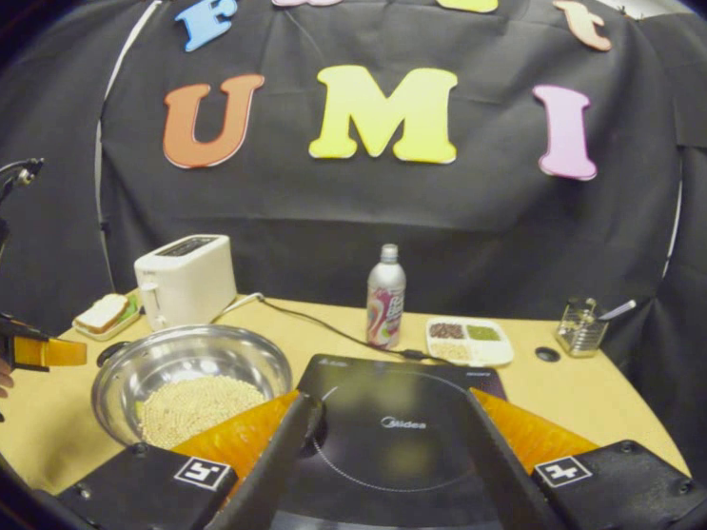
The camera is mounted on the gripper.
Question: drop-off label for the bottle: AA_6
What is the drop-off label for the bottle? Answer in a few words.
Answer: AA_6

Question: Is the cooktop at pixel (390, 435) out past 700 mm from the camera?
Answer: nope

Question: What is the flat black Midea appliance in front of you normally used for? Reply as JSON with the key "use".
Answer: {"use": "heating pots and pans to cook food"}

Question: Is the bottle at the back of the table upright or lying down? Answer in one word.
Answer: Upright

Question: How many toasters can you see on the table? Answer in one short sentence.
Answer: There is one toaster on the table.

